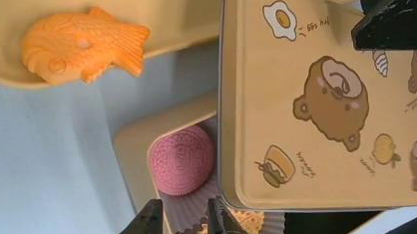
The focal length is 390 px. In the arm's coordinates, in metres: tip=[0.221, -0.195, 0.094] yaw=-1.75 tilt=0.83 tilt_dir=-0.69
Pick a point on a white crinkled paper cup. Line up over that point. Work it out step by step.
White crinkled paper cup: at (195, 212)
Going straight down, the gripper lands at: (136, 181)
Offset right in the picture ~ 0.041 m
Offset up in the picture ~ -0.026 m
Picture right, in the arm's axes = (cos(yaw), sin(yaw)) = (cos(-1.75), sin(-1.75)) = (-0.178, -0.984)
Picture up, in the arm's axes = (-sin(yaw), cos(yaw)) = (0.984, -0.178)
Move = offset right * picture right + offset up * picture up = 0.041 * (-0.178, -0.984) + (-0.026) * (0.984, -0.178) = (-0.033, -0.036) m
New position = tip + move = (0.221, -0.195) + (-0.033, -0.036) = (0.188, -0.231) m
Length of the move = sqrt((-0.033)**2 + (-0.036)**2) = 0.049 m
Lined up to begin with (within 0.02 m)? 0.049 >= 0.02, so no
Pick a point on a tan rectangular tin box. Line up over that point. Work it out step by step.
Tan rectangular tin box: at (132, 159)
Going straight down, the gripper lands at: (136, 181)
Offset right in the picture ~ 0.001 m
Offset up in the picture ~ 0.009 m
Picture right, in the arm's axes = (cos(yaw), sin(yaw)) = (cos(-1.75), sin(-1.75)) = (-0.178, -0.984)
Picture up, in the arm's axes = (-sin(yaw), cos(yaw)) = (0.984, -0.178)
Move = offset right * picture right + offset up * picture up = 0.001 * (-0.178, -0.984) + 0.009 * (0.984, -0.178) = (0.009, -0.003) m
New position = tip + move = (0.221, -0.195) + (0.009, -0.003) = (0.230, -0.198) m
Length of the move = sqrt(0.009**2 + (-0.003)**2) = 0.009 m
Lined up to begin with (within 0.02 m)? 0.009 < 0.02, so yes
